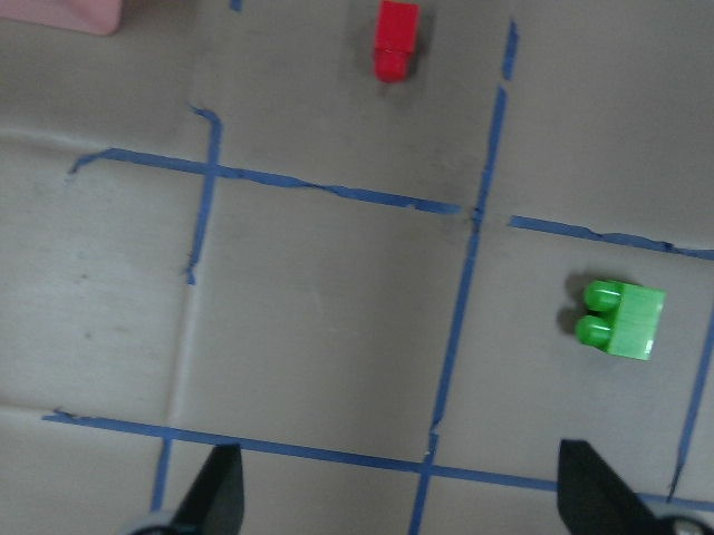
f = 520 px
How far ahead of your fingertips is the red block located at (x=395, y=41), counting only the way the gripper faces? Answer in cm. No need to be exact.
Something like 28 cm.
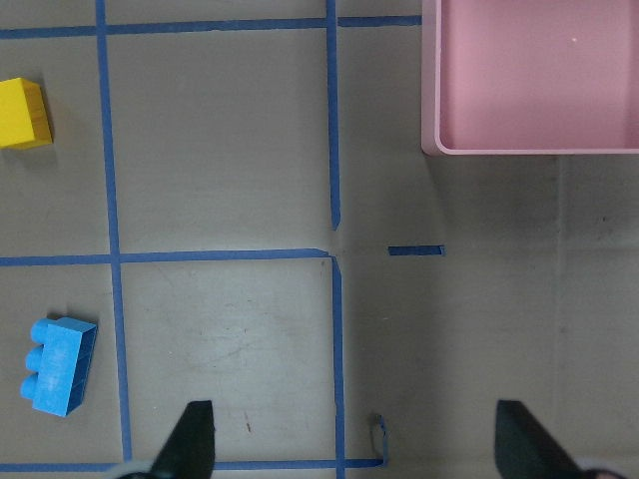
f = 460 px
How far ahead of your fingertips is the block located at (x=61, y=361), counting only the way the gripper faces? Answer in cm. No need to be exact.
Something like 31 cm.
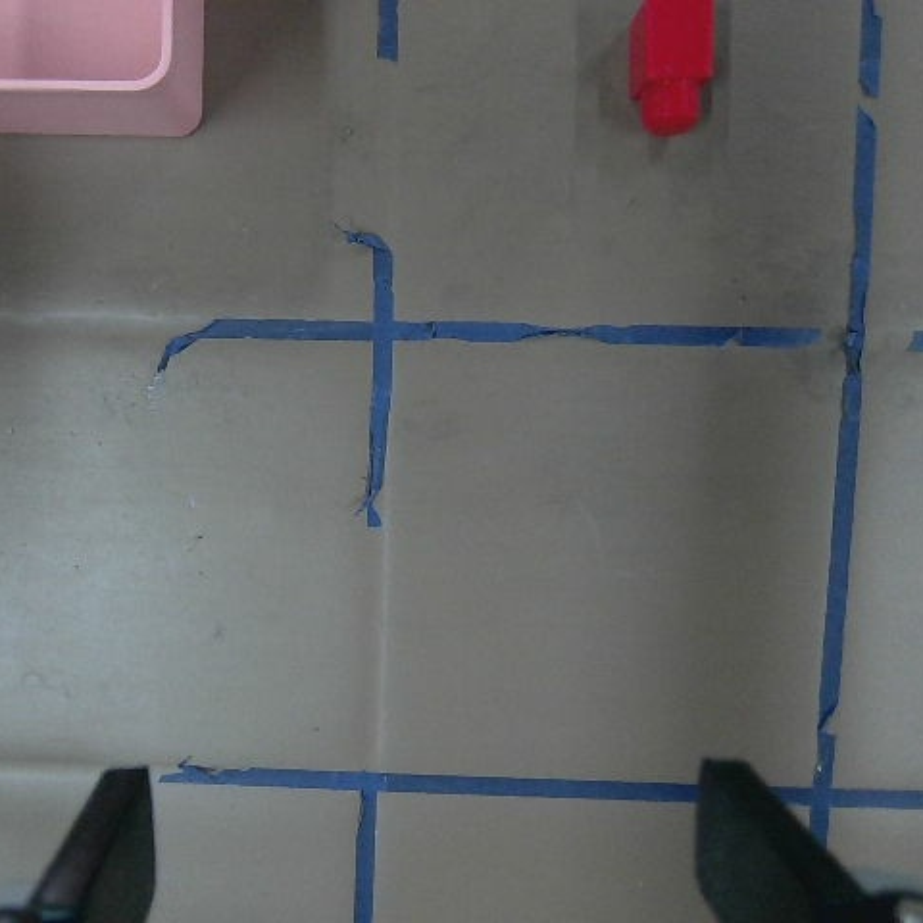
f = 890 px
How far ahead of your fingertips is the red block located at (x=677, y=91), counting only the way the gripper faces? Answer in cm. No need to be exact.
Something like 28 cm.
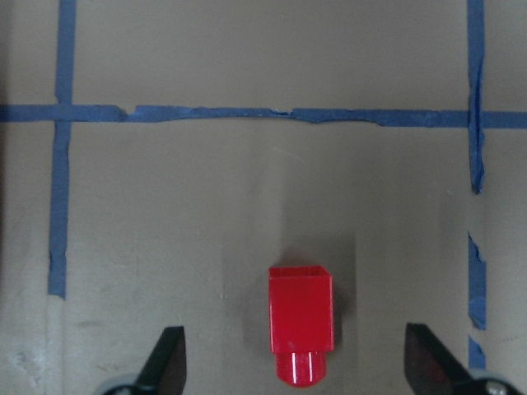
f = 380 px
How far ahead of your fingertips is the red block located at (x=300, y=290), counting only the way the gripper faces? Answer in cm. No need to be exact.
Something like 3 cm.
